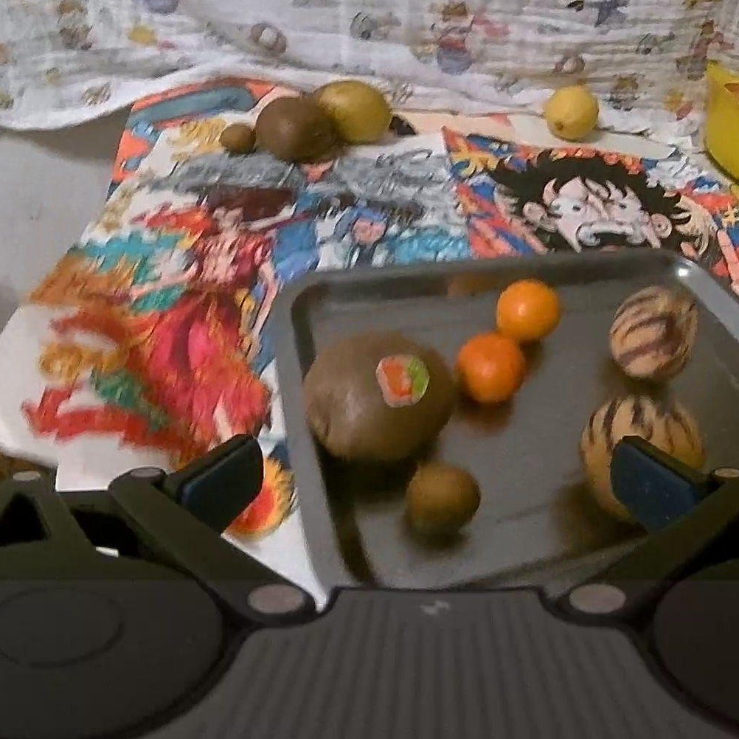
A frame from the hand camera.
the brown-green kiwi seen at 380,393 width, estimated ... 63 mm
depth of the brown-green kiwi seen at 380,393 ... 204 mm
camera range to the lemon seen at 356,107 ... 432 mm
